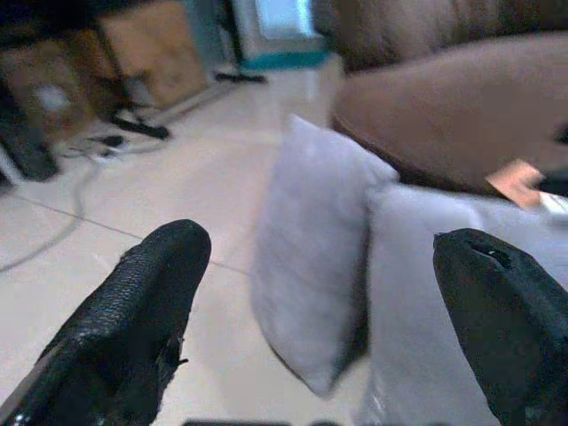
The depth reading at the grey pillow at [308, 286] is fifty-one centimetres.
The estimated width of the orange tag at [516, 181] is five centimetres.
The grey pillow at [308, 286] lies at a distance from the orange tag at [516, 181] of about twenty-eight centimetres.
